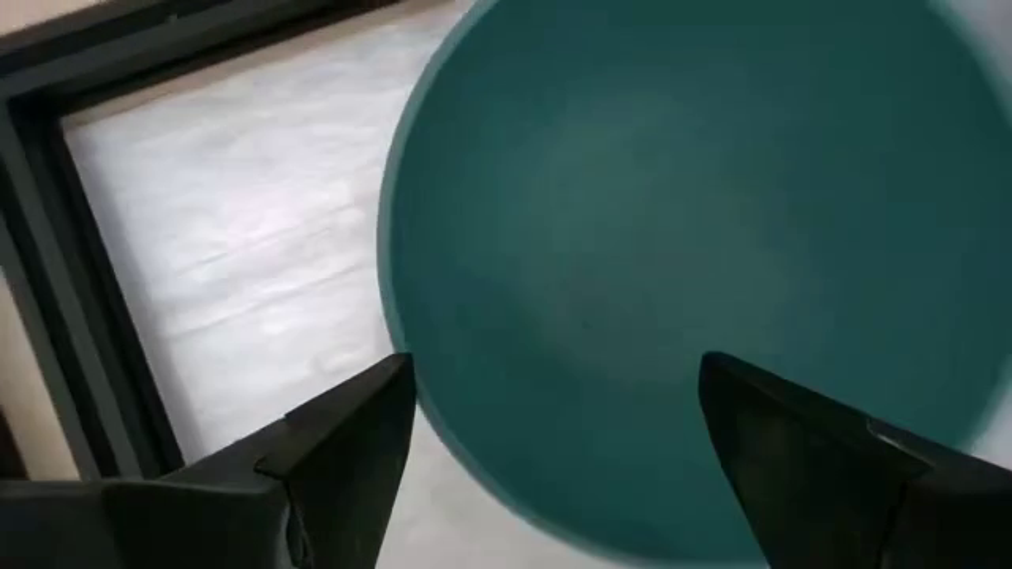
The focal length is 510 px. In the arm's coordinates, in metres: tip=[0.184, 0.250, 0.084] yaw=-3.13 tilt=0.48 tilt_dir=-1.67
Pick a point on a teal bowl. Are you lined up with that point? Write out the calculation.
Teal bowl: pixel (701, 174)
Spot straight below the gripper: (531, 368)
Error right in the picture: about 0.060 m
Error up in the picture: about 0.065 m
Picture right, in the arm's axes = (cos(yaw), sin(yaw)) = (cos(-3.13), sin(-3.13)) = (-1.000, -0.012)
Picture up, in the arm's axes = (-sin(yaw), cos(yaw)) = (0.012, -1.000)
Move = error right * picture right + error up * picture up = 0.060 * (-1.000, -0.012) + 0.065 * (0.012, -1.000) = (-0.059, -0.066) m
Target = tip + move = (0.184, 0.250) + (-0.059, -0.066) = (0.125, 0.184) m
Length of the move = sqrt((-0.059)^2 + (-0.066)^2) = 0.089 m
Lined up (within 0.02 m)? 0.089 >= 0.02, so no
